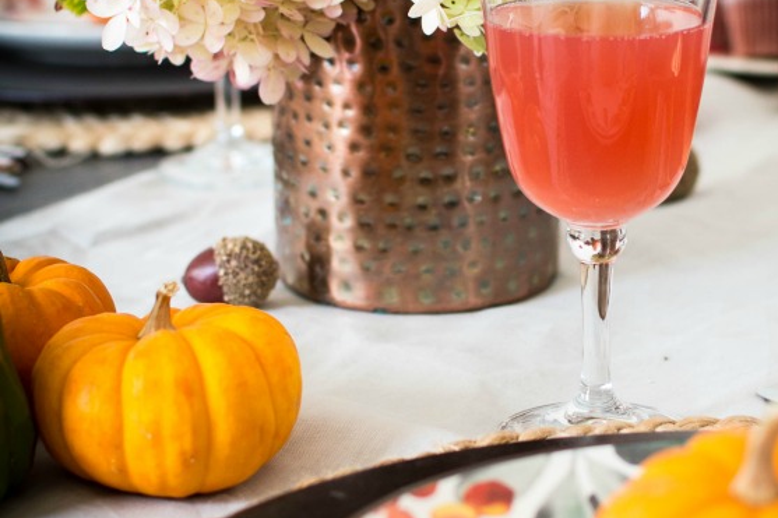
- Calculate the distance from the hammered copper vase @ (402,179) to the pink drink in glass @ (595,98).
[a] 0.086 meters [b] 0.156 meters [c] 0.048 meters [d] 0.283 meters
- b
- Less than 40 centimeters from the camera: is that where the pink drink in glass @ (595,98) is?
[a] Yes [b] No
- b
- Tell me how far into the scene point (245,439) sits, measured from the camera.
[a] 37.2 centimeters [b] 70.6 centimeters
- b
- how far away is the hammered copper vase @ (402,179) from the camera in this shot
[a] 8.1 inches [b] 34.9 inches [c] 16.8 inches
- b
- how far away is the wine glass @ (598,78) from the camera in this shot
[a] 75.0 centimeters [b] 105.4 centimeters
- a
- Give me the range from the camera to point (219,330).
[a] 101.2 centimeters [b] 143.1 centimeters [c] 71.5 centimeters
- c
